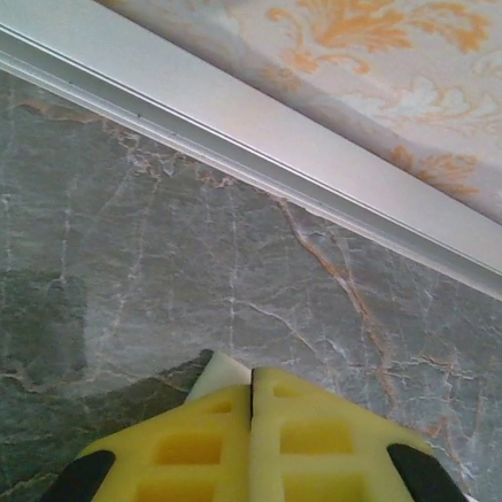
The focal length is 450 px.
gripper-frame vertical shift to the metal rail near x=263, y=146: Up: 3.5cm.
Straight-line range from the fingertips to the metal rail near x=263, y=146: 7.3cm.
